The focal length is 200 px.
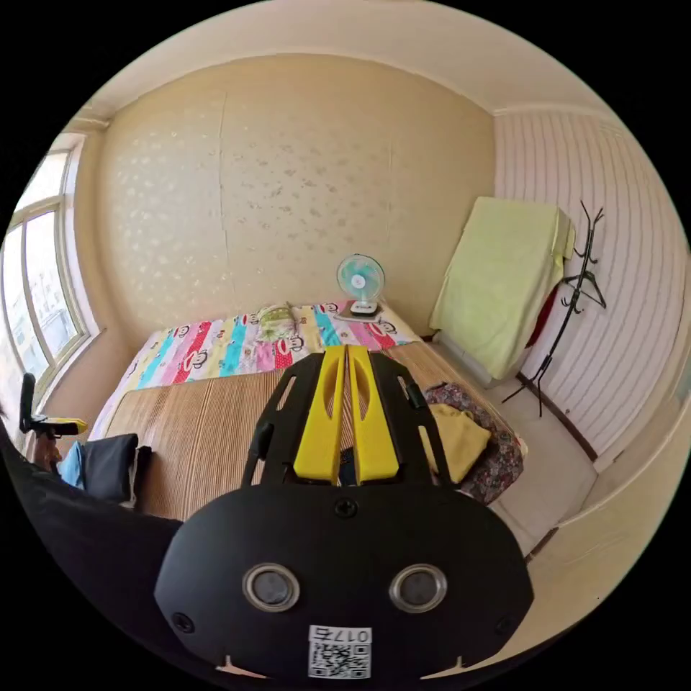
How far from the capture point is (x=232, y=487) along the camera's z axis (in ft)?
1.375

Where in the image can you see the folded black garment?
(109, 458)

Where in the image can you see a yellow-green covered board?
[504, 282]

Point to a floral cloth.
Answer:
(497, 453)

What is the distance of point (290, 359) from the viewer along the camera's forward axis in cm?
89.0

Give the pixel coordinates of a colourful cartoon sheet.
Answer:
(237, 345)

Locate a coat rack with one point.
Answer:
[568,301]

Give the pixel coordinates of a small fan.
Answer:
[359,276]
